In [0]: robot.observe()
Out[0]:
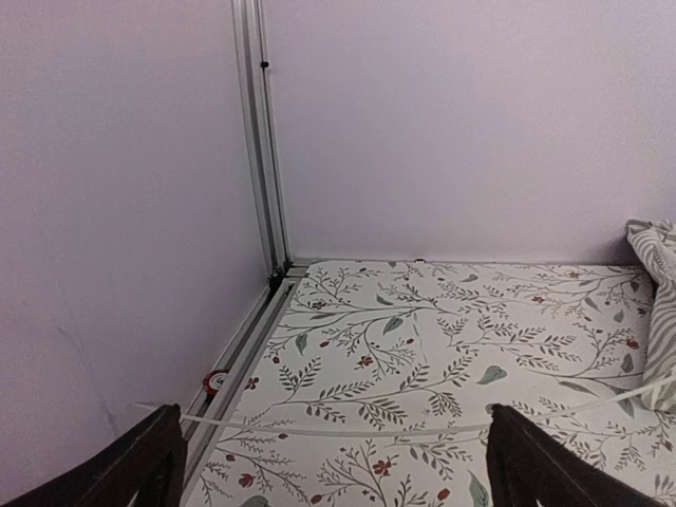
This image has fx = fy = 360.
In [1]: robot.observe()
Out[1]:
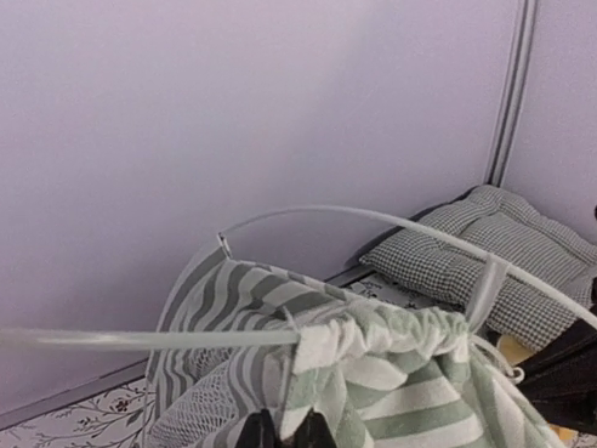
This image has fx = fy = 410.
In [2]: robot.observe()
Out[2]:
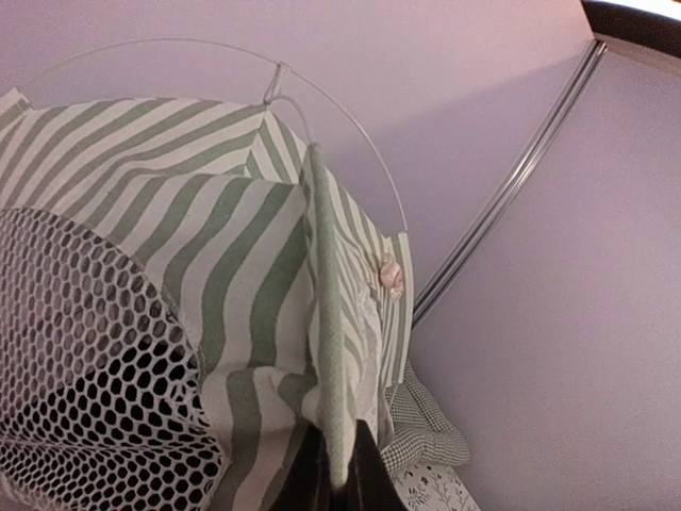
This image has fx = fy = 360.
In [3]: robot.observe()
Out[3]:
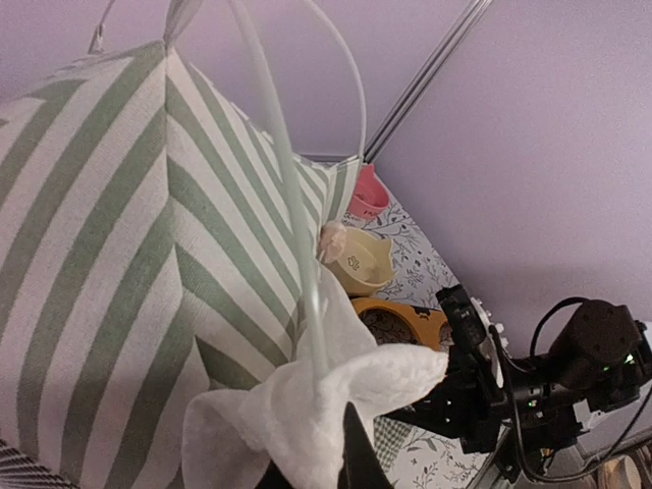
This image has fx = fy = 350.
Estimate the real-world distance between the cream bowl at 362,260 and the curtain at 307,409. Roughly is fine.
Roughly 56 cm in a straight line.
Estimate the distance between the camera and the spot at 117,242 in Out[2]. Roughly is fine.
Looks like 20 cm.
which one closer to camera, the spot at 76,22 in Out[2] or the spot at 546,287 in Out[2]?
Going with the spot at 76,22 in Out[2].
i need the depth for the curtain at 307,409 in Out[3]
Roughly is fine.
Maybe 7 cm.
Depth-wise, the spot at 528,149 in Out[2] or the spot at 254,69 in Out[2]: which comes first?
The spot at 254,69 in Out[2] is nearer the lens.
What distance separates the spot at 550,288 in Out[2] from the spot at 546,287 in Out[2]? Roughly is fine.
Close to 1 cm.
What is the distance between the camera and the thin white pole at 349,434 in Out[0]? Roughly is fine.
25 cm from the camera.
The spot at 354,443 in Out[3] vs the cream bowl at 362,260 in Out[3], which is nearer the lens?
It's the spot at 354,443 in Out[3].
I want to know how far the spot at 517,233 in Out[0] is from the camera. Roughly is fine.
Depth: 47 cm.
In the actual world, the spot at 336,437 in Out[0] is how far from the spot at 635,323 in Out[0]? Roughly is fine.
My estimate is 35 cm.
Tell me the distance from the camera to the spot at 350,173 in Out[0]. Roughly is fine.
48 cm, roughly.
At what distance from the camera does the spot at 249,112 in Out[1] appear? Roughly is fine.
Around 41 cm.
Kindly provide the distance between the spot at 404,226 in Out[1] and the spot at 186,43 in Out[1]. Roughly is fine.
My estimate is 42 cm.
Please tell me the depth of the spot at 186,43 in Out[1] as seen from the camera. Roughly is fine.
That's 34 cm.
